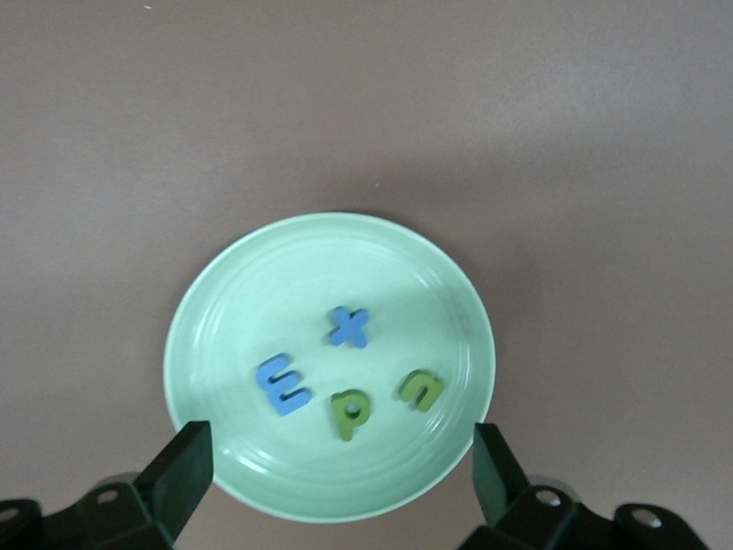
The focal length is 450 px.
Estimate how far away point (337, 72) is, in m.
0.263
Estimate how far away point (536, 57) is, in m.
0.273
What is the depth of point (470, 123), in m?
0.277
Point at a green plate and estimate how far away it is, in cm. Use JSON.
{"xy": [230, 298], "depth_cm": 27.4}
